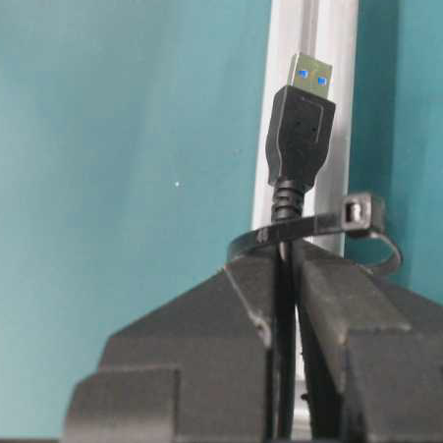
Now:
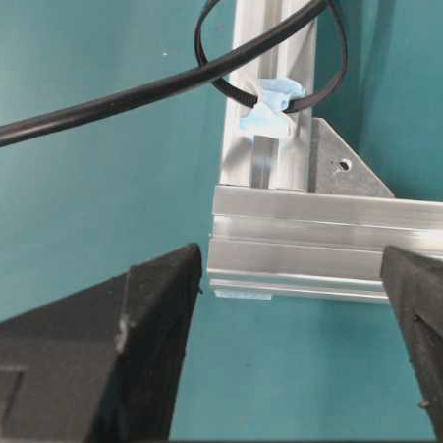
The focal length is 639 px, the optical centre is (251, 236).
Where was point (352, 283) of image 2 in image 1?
out of view
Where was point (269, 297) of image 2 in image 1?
out of view
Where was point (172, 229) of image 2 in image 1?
hidden
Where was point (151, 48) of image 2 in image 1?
[162, 176]
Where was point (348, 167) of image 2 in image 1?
hidden
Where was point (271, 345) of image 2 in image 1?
out of view
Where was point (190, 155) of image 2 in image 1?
hidden
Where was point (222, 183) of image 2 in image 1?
hidden
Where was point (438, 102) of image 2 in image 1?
out of view
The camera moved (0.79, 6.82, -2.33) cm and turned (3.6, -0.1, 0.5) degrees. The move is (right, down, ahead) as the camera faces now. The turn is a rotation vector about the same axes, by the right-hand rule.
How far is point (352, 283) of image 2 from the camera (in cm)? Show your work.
Same point in image 1: out of view, so can't triangulate
Depth by eye ≈ 20.2 cm
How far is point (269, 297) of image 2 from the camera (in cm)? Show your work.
Same point in image 1: out of view, so can't triangulate
Depth by eye ≈ 22.3 cm
